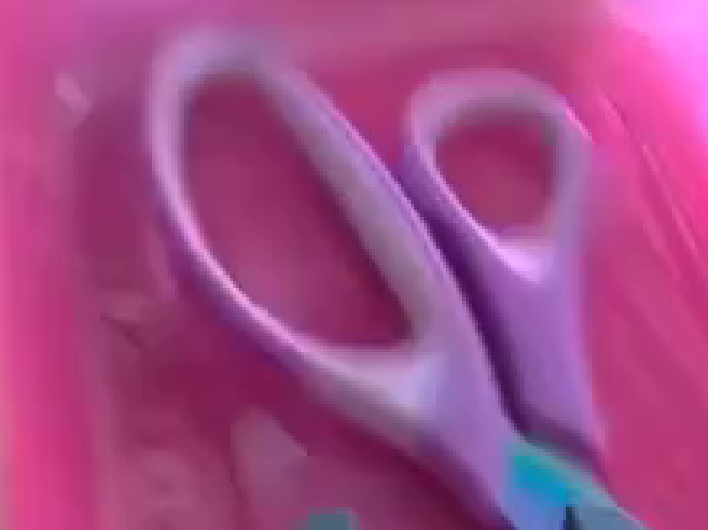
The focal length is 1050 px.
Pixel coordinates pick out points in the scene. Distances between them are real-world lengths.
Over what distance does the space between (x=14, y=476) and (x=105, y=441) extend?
0.01 m

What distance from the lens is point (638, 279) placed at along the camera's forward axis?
0.574 feet

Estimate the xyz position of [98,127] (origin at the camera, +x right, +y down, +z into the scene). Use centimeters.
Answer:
(-4.5, -2.4, 18.9)

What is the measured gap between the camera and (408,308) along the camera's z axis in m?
0.16

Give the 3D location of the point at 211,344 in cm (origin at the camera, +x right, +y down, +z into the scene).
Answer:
(-2.2, 1.3, 16.4)

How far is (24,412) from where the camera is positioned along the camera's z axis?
6.18 inches

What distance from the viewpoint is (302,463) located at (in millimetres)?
153

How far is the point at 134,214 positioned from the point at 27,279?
2.1 centimetres

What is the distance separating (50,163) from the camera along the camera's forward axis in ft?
0.60

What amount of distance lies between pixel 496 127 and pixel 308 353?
0.06 m

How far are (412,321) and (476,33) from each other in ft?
0.22

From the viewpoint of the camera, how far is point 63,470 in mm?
152

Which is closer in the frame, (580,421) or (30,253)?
(580,421)

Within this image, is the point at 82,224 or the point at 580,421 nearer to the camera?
the point at 580,421

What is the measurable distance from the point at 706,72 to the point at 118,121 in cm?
10.9

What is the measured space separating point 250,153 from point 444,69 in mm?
40

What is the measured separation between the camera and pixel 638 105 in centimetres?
19.7

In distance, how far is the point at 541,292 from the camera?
0.16 meters

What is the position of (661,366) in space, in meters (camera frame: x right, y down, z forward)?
(0.049, 0.016, 0.166)

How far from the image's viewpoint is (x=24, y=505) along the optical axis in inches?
5.84
